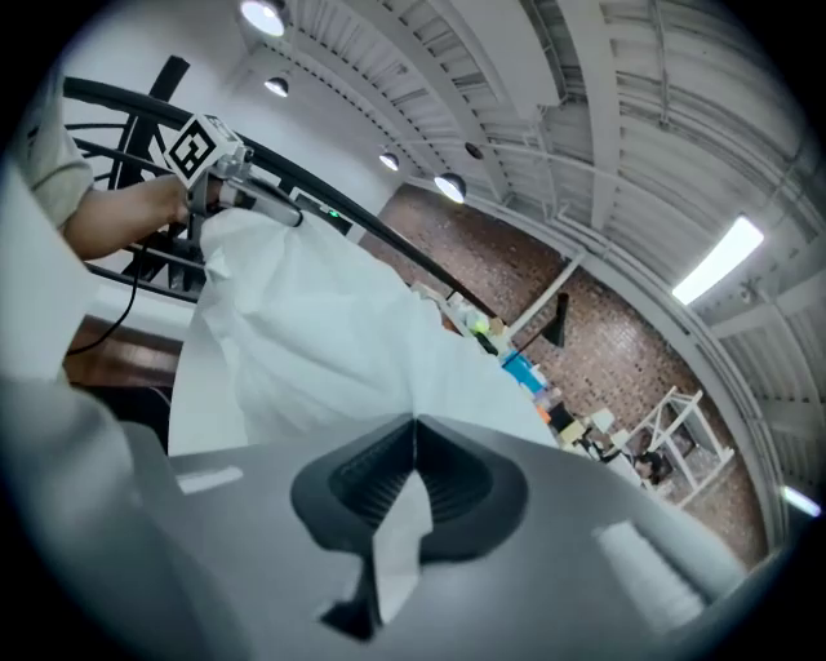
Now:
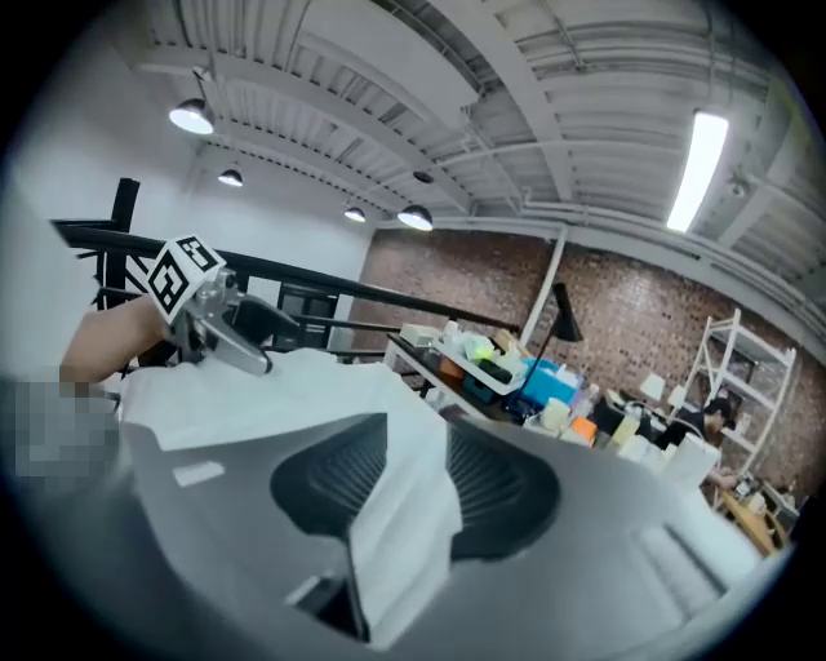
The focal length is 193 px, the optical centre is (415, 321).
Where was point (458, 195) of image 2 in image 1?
[498, 181]
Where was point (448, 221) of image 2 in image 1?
[478, 201]
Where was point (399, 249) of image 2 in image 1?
[420, 210]
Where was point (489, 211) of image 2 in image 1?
[521, 207]
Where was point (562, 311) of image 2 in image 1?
[556, 318]
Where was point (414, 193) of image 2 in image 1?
[457, 161]
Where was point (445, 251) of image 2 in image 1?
[465, 228]
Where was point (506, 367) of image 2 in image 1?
[495, 345]
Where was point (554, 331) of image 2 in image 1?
[543, 332]
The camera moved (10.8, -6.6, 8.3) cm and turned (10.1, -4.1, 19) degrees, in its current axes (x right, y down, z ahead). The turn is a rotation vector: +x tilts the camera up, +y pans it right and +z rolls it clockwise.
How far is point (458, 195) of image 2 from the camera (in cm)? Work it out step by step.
In image 1: (498, 181)
Lens distortion: too large to triangulate
Estimated depth ≈ 311.3 cm
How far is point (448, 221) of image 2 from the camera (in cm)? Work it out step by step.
In image 1: (478, 201)
Lens distortion: too large to triangulate
Estimated depth ≈ 377.2 cm
